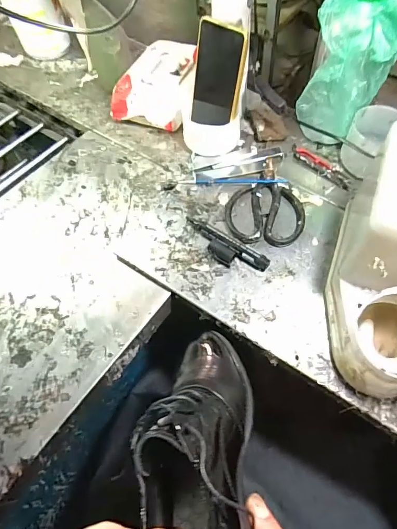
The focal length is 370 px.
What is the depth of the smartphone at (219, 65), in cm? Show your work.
Opposite edges: (225, 24), (212, 125)
True size parallel to the image plane ≈ 14.3 cm
Size in the image = √((225 - 212)² + (125 - 24)²) = 102 px
Distance = focal length × true size / size in the image = 370 × 14.3 / 102 = 51.9 cm
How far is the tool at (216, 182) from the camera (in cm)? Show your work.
Opposite edges: (160, 187), (287, 180)
True size parallel to the image plane ≈ 18.6 cm
Size in the image = √((287 - 160)² + (187 - 180)²) = 127 px
Distance = focal length × true size / size in the image = 370 × 18.6 / 127 = 54.2 cm
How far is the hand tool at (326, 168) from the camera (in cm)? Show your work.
Opposite edges: (292, 148), (352, 185)
True size parallel to the image plane ≈ 10.7 cm
Size in the image = √((352 - 292)² + (185 - 148)²) = 70 px
Distance = focal length × true size / size in the image = 370 × 10.7 / 70 = 56.6 cm
